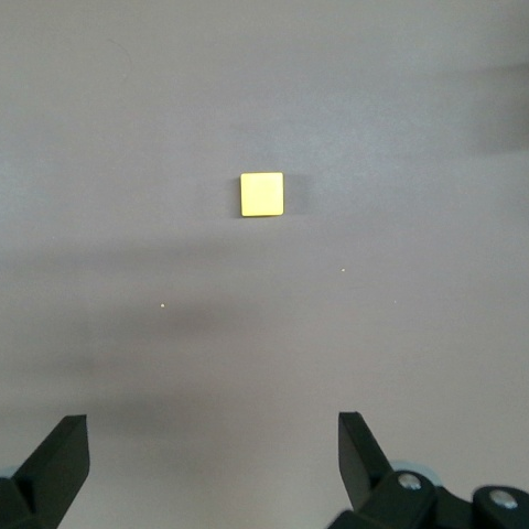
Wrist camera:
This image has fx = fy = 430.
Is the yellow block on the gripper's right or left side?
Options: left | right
right
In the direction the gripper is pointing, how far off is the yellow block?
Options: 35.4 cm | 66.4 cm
35.4 cm
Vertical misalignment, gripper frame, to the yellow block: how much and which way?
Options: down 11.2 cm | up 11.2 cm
up 11.2 cm
